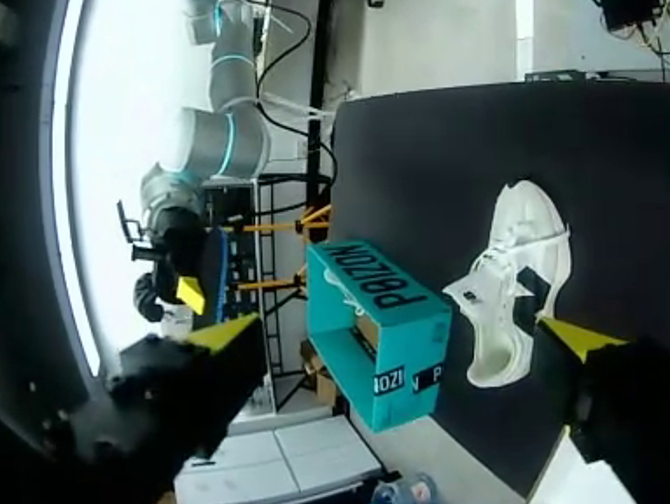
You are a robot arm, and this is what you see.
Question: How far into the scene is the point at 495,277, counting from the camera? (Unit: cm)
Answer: 42.5

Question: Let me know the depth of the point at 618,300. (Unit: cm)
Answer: 34.7

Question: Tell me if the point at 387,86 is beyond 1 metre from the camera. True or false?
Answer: True

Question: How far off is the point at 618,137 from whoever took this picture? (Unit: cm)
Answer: 31.7

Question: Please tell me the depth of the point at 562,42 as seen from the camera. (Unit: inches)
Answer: 40.3

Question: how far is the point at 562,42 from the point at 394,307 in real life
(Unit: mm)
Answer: 1196

